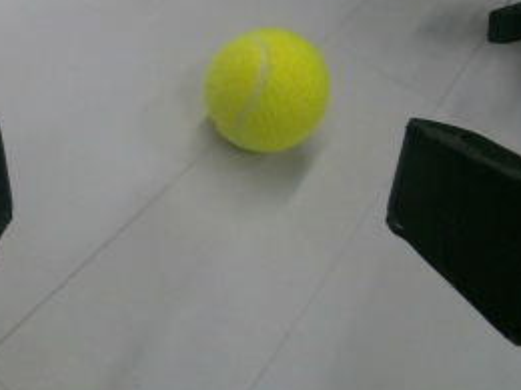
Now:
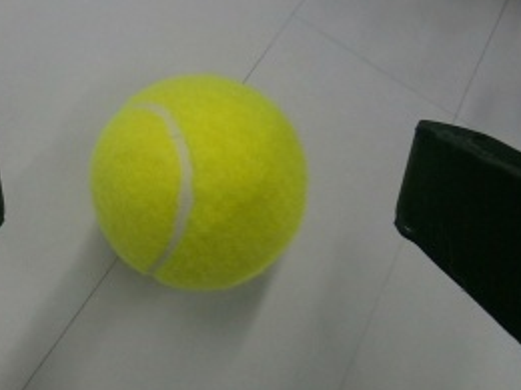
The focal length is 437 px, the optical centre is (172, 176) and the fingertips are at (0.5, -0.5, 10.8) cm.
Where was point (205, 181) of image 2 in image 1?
[276, 70]
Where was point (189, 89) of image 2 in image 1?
[268, 32]
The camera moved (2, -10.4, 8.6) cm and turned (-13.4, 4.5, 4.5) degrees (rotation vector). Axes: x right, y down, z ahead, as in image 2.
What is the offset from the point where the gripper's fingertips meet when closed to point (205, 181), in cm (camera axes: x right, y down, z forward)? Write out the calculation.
In image 1: (276, 70)
Lens distortion: small
Corrected for the turn = (276, 70) rotated by (13.4, -4.5, -4.5) degrees = (235, -52)
Disparity in y = -52 - 181 = -233 px
Pixels from centre = -52 - 176 = -228 px
Depth = (focal length * move down - pixels from centre * move ahead) / disparity = (437 * (-10.4) - (-228) * 8.6) / (-233) = (-4544.8 - (-1960.8)) / (-233) = -2584 / (-233) = 11.1 cm
Right of the camera = (x - centre x) * depth / focal length = (205 - 172) * 11.1 / 437 = 0.8 cm
Down from the camera = (y - centre y) * depth / focal length = (181 - 176) * 11.1 / 437 = 0.1 cm
Offset = (right, down, depth) - fingertips = (0.8, 0.1, 11.1) - (0.5, -0.5, 10.8) = (0.3, 0.6, 0.3) cm
Is that point where the fingertips would close? yes
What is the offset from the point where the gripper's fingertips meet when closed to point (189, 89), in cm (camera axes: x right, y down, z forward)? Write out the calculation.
In image 1: (268, 32)
Lens distortion: small
Corrected for the turn = (268, 32) rotated by (13.4, -4.5, -4.5) degrees = (224, -97)
Disparity in y = -97 - 89 = -186 px
Pixels from centre = -97 - 176 = -273 px
Depth = (focal length * move down - pixels from centre * move ahead) / disparity = (437 * (-10.4) - (-273) * 8.6) / (-186) = (-4544.8 - (-2347.8)) / (-186) = -2197 / (-186) = 11.8 cm
Right of the camera = (x - centre x) * depth / focal length = (189 - 172) * 11.8 / 437 = 0.5 cm
Down from the camera = (y - centre y) * depth / focal length = (89 - 176) * 11.8 / 437 = -2.3 cm
Offset = (right, down, depth) - fingertips = (0.5, -2.3, 11.8) - (0.5, -0.5, 10.8) = (0.0, -1.8, 1.0) cm
Is that point where the fingertips would close? no
